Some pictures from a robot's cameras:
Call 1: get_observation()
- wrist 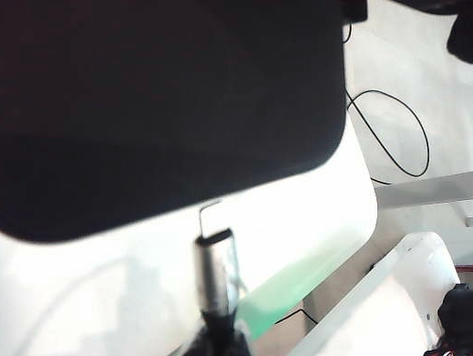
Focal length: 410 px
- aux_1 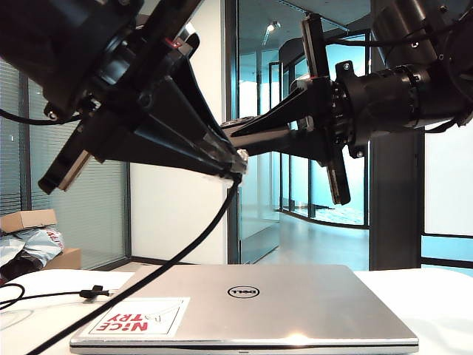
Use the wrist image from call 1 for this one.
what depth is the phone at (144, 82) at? ~7.5 centimetres.
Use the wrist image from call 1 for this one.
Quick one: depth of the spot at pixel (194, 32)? ~7.8 centimetres.
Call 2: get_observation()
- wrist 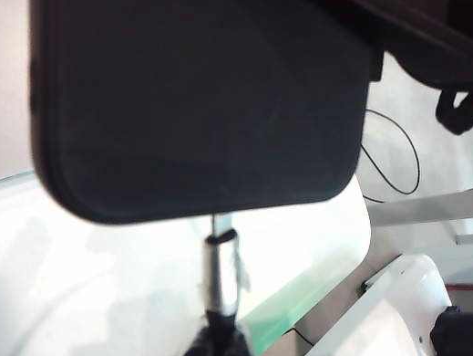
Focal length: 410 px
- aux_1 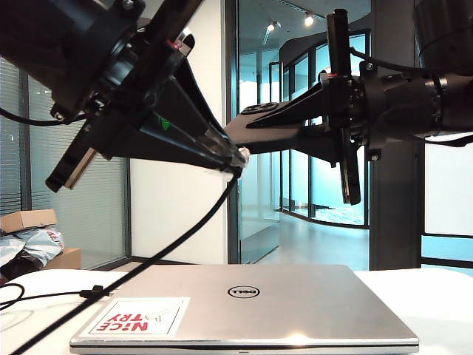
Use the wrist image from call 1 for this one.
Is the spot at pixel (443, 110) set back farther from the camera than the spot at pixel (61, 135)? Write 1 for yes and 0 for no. 1
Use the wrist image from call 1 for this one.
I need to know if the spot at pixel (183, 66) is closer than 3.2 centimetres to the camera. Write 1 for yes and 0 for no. 0
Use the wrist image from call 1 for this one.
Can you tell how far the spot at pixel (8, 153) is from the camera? ~6.6 centimetres.
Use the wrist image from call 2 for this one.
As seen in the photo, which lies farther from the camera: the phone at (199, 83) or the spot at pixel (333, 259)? The spot at pixel (333, 259).
